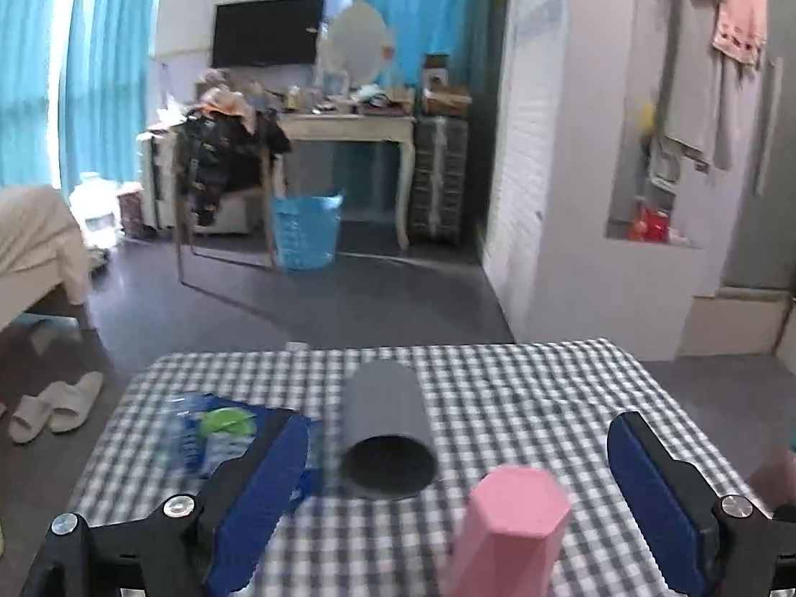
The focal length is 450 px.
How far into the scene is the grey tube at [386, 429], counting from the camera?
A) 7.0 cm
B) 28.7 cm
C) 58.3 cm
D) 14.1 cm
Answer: B) 28.7 cm
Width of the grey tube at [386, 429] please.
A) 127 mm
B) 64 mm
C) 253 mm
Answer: B) 64 mm
